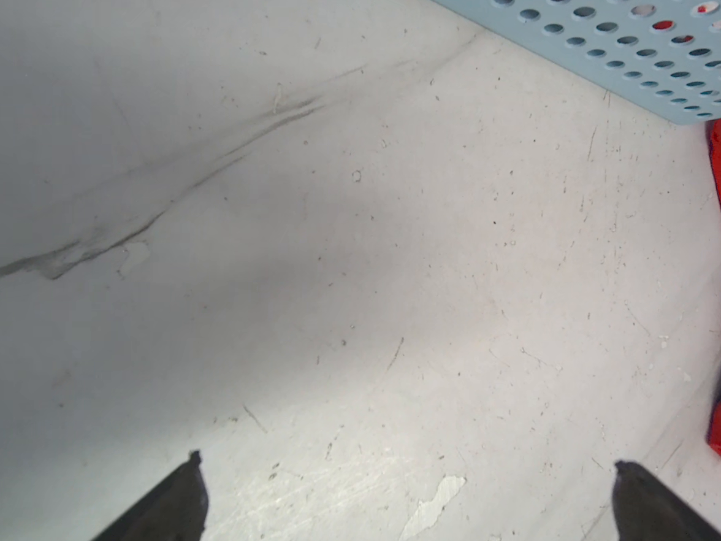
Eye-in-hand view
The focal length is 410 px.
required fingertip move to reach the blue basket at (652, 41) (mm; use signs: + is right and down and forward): [+102, -84, +135]
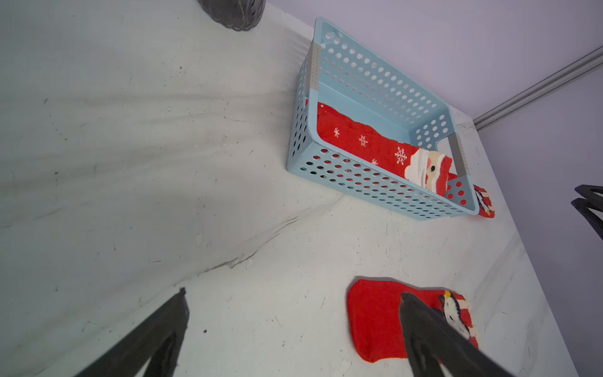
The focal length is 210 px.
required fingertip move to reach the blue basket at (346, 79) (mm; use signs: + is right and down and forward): [+87, -77, +346]
